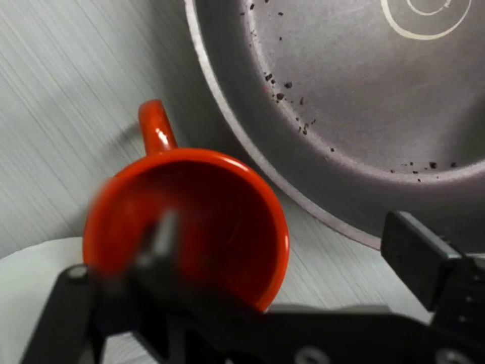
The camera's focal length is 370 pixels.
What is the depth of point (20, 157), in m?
0.22
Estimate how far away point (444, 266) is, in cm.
12.5
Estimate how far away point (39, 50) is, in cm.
21.5
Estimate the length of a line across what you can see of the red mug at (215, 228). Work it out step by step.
Actual size ~ 8.2 cm
Endpoints: (112, 177), (287, 264)
Size in pixels = sqrt((287 - 112)**2 + (264 - 177)**2) = 195 px
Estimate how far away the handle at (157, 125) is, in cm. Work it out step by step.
Actual size ~ 1.3 cm
Endpoints: (141, 131), (168, 122)
Size in pixels = sqrt((168 - 141)**2 + (131 - 122)**2) = 28 px
Distance = focal length * actual size / size in pixels = 370 * 1.3 / 28 = 17.2 cm
